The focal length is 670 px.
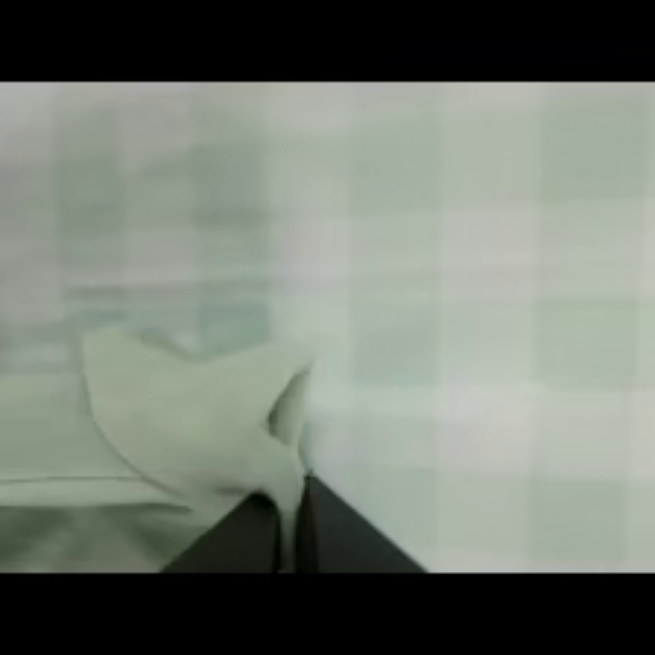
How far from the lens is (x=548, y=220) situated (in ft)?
0.927

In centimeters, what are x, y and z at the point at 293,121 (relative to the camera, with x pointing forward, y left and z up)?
(30.4, -0.5, 11.1)

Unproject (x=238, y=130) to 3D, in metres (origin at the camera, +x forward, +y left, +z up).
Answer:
(0.312, 0.021, 0.110)

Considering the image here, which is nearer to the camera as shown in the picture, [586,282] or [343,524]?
[343,524]

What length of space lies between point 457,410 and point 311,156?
13.4 cm

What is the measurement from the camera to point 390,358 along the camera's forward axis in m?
0.312

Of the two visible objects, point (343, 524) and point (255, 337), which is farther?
point (255, 337)

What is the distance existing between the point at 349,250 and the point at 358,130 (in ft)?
0.172

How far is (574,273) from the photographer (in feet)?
0.927

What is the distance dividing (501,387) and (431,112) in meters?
0.124

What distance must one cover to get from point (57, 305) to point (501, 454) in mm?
238

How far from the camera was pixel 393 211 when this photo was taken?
30.1 centimetres

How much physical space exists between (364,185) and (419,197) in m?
0.026

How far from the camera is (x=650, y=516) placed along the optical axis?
29.0cm

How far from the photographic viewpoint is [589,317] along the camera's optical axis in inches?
11.17

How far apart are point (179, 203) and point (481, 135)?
0.142 m

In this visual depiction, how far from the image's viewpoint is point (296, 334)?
0.321 metres

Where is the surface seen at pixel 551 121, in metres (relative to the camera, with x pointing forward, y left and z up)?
(0.275, -0.109, 0.100)

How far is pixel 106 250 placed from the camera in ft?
1.135

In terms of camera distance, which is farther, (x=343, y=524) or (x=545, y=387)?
(x=545, y=387)

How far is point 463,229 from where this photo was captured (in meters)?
0.294
